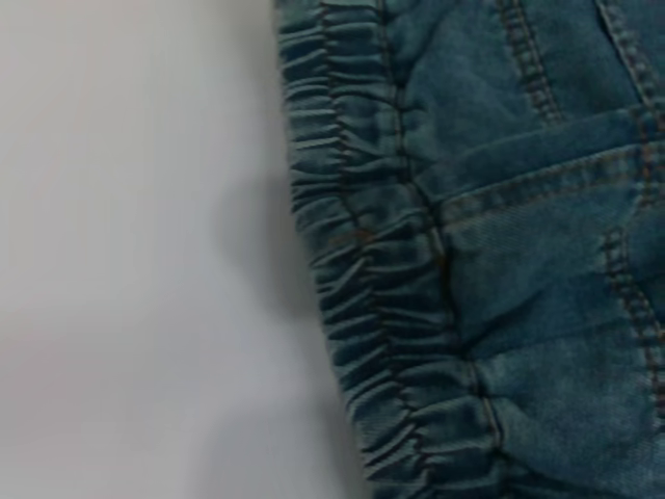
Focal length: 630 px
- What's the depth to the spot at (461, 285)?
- 213 millimeters
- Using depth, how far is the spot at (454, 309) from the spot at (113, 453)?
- 119 millimeters
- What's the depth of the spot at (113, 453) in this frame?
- 200 millimeters
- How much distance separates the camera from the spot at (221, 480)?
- 198 millimeters
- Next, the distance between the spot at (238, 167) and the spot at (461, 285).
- 91 millimeters
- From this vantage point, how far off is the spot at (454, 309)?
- 213 millimeters
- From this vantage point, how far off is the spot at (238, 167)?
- 232 millimeters
